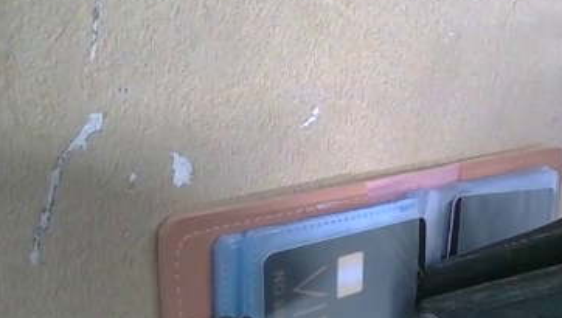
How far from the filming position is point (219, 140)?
0.491 feet

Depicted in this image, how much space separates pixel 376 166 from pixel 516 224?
0.063m

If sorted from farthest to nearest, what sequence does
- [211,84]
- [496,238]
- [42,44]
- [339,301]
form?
1. [496,238]
2. [339,301]
3. [211,84]
4. [42,44]

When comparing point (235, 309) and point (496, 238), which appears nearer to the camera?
point (235, 309)

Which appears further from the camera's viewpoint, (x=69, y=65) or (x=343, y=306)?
(x=343, y=306)

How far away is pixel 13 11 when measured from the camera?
0.121 metres

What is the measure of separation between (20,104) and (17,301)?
3.6 cm

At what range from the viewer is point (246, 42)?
15.0 centimetres

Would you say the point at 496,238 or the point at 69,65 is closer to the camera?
the point at 69,65

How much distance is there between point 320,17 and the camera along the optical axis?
0.532 ft

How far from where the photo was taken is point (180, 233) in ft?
0.479

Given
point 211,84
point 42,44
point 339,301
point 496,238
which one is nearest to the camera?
point 42,44

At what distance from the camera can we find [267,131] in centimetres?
15.7

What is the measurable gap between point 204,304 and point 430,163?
8.4cm

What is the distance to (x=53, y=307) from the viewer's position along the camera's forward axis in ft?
0.433

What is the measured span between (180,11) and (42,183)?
4.3cm

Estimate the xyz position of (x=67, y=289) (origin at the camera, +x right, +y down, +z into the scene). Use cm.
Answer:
(-4.1, 2.6, 13.3)

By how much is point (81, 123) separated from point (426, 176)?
4.05 inches

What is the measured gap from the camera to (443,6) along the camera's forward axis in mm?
189

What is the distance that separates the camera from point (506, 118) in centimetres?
21.7

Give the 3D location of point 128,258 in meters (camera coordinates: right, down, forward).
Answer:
(-0.031, 0.021, 0.140)

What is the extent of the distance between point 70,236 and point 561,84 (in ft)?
0.591

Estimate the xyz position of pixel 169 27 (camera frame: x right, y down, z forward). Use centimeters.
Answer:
(-2.1, -2.6, 13.9)
